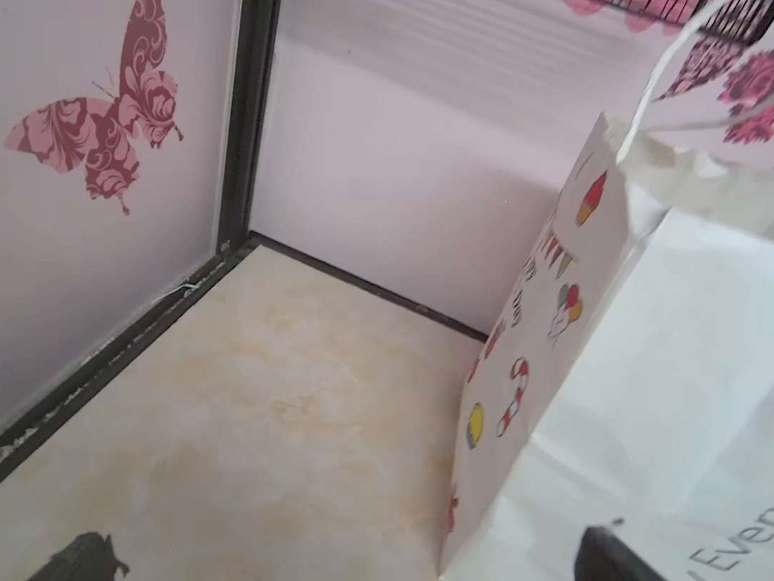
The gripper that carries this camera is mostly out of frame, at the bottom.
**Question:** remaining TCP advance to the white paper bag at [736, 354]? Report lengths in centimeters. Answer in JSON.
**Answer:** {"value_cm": 10.3}

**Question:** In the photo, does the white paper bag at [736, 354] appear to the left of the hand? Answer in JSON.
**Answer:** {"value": false}

